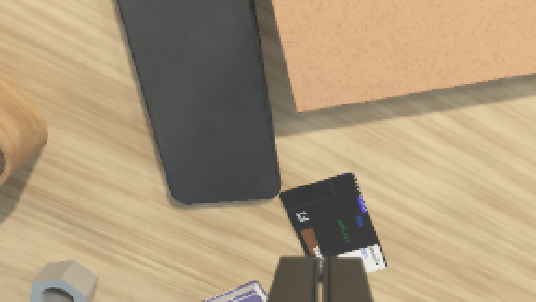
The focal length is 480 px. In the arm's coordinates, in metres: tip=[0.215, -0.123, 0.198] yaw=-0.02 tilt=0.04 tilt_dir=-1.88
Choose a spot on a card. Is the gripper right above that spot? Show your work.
Card: at (334, 220)
Spot straight below the gripper: (327, 82)
Error right in the picture ≈ 0.006 m
Error up in the picture ≈ -0.108 m
Picture right, in the arm's axes = (cos(yaw), sin(yaw)) = (cos(-0.02), sin(-0.02)) = (1.000, -0.020)
Picture up, in the arm's axes = (-sin(yaw), cos(yaw)) = (0.020, 1.000)
Move = error right * picture right + error up * picture up = 0.006 * (1.000, -0.020) + (-0.108) * (0.020, 1.000) = (0.004, -0.108) m
Goal = tip + move = (0.215, -0.123) + (0.004, -0.108) = (0.219, -0.231) m
Distance to move = sqrt(0.004^2 + (-0.108)^2) = 0.108 m
Lined up (within 0.02 m)? 0.108 >= 0.02, so no
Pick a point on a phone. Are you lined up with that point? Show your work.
Phone: at (201, 73)
Spot straight below the gripper: (327, 82)
Error right in the picture ≈ -0.074 m
Error up in the picture ≈ 0.000 m
Picture right, in the arm's axes = (cos(yaw), sin(yaw)) = (cos(-0.02), sin(-0.02)) = (1.000, -0.020)
Picture up, in the arm's axes = (-sin(yaw), cos(yaw)) = (0.020, 1.000)
Move = error right * picture right + error up * picture up = -0.074 * (1.000, -0.020) + 0.000 * (0.020, 1.000) = (-0.074, 0.001) m
Goal = tip + move = (0.215, -0.123) + (-0.074, 0.001) = (0.141, -0.122) m
Distance to move = sqrt((-0.074)^2 + 0.001^2) = 0.074 m
Lined up (within 0.02 m)? 0.074 >= 0.02, so no
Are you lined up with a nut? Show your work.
Nut: at (60, 301)
Spot straight below the gripper: (327, 82)
Error right in the picture ≈ -0.198 m
Error up in the picture ≈ -0.180 m
Picture right, in the arm's axes = (cos(yaw), sin(yaw)) = (cos(-0.02), sin(-0.02)) = (1.000, -0.020)
Picture up, in the arm's axes = (-sin(yaw), cos(yaw)) = (0.020, 1.000)
Move = error right * picture right + error up * picture up = -0.198 * (1.000, -0.020) + (-0.180) * (0.020, 1.000) = (-0.202, -0.176) m
Goal = tip + move = (0.215, -0.123) + (-0.202, -0.176) = (0.013, -0.299) m
Distance to move = sqrt((-0.202)^2 + (-0.176)^2) = 0.268 m
Lined up (within 0.02 m)? 0.268 >= 0.02, so no
